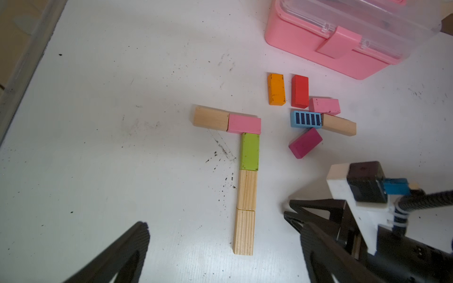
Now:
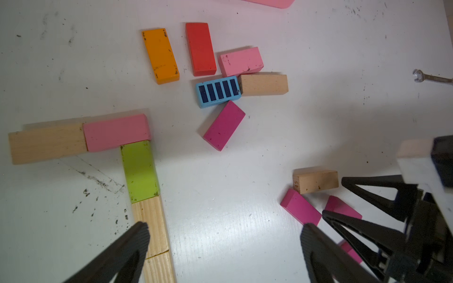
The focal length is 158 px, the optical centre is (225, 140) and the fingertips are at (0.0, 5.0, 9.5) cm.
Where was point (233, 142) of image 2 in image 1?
[308, 156]
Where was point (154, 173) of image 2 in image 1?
[258, 156]
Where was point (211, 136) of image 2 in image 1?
[295, 147]
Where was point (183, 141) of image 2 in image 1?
[276, 144]
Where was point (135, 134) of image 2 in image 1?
[254, 128]
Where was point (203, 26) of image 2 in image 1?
[305, 78]
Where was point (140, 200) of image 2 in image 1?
[247, 169]
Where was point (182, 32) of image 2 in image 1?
[290, 79]
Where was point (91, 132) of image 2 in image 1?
[232, 119]
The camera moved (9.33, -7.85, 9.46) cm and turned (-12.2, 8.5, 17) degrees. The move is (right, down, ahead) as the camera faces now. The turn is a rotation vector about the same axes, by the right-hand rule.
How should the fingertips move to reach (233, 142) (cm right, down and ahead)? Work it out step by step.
Same point in image 1: (308, 156)
Lens distortion: small
Corrected for the turn = (308, 156) rotated by (12.2, -8.5, -17) degrees = (278, 102)
Disparity in x = 278 - 233 = 45 px
Pixels from centre = 278 - 225 = 53 px
Depth = (focal length * move right - pixels from centre * move ahead) / disparity = (158 * 9.33 - 53 * 9.46) / 45 = (1474.14 - 501.38) / 45 = 972.76 / 45 = 21.6 cm
Right of the camera = (x - centre x) * depth / focal length = (233 - 225) * 21.6 / 158 = 1.1 cm
Down from the camera = (y - centre y) * depth / focal length = (142 - 140) * 21.6 / 158 = 0.3 cm
From the fingertips = (right, down, depth) - fingertips = (1.1, 0.3, 21.6) - (0.0, 5.0, 9.5) = (1.1, -4.7, 12.1) cm
Between the fingers? no
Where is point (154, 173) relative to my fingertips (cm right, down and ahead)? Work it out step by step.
Same point in image 1: (258, 156)
Lens distortion: small
Corrected for the turn = (258, 156) rotated by (12.2, -8.5, -17) degrees = (233, 116)
Disparity in x = 233 - 154 = 79 px
Pixels from centre = 233 - 225 = 8 px
Depth = (focal length * move right - pixels from centre * move ahead) / disparity = (158 * 9.33 - 8 * 9.46) / 79 = (1474.14 - 75.68) / 79 = 1398.46 / 79 = 17.7 cm
Right of the camera ~ -8.0 cm
Down from the camera ~ 3.4 cm
From the fingertips = (right, down, depth) - fingertips = (-8.0, 3.4, 17.7) - (0.0, 5.0, 9.5) = (-8.0, -1.6, 8.2) cm
Between the fingers? no
